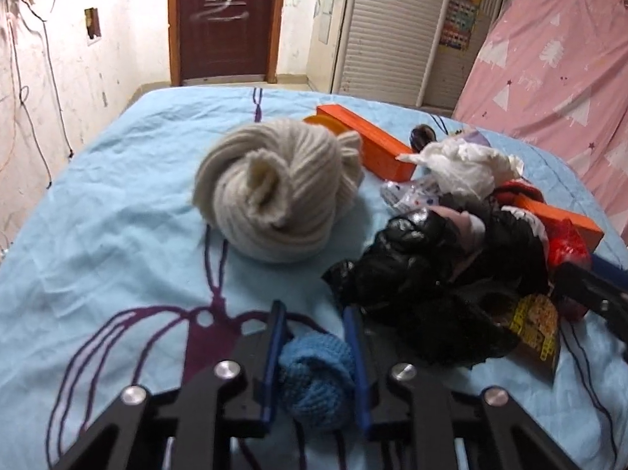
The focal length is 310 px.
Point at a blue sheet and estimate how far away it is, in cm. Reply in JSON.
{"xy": [120, 246], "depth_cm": 13.9}
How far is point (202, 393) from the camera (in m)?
0.067
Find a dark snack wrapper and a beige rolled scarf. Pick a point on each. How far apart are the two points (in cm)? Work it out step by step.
Dark snack wrapper: pixel (537, 326), depth ≈ 12.5 cm
Beige rolled scarf: pixel (277, 199), depth ≈ 12.6 cm
Gap across the image ≈ 14.5 cm
Depth gap = 12.6 − 12.5 = 0.1 cm
Distance = √(gap across the image² + depth gap²) = √(14.5² + 0.1²) = 14.5 cm
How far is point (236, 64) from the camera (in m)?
2.186
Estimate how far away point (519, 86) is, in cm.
121.2
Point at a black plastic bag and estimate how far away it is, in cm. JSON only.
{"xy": [435, 286], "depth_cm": 10.1}
